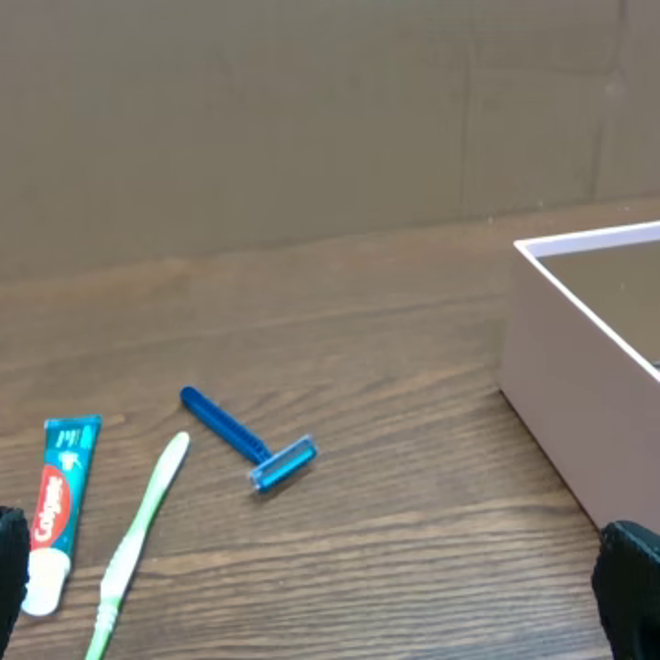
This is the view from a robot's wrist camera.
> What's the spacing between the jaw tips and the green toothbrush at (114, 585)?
~22.4 cm
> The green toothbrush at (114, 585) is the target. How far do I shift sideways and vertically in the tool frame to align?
left: 9.2 cm, down: 15.9 cm
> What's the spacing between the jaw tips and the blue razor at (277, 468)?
~23.4 cm
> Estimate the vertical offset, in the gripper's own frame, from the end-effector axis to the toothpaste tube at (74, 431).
down: 14.7 cm
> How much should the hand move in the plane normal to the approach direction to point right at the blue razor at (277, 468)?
left: 1.7 cm, down: 13.8 cm
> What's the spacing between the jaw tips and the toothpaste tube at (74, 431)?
~31.3 cm
